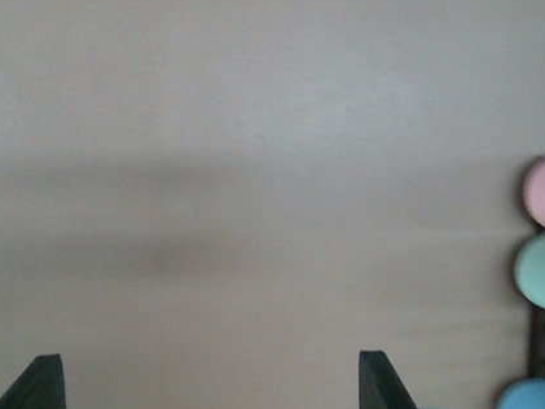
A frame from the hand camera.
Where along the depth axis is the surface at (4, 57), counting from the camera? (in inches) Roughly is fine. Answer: About 19 inches.
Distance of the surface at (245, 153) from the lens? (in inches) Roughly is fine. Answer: About 20 inches.
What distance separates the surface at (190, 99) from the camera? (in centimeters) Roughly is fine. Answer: About 50 centimeters.
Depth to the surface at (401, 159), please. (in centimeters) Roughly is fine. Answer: About 51 centimeters.
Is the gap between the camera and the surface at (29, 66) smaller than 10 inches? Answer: No.
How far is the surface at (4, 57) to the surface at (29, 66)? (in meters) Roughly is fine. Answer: About 0.03 meters.
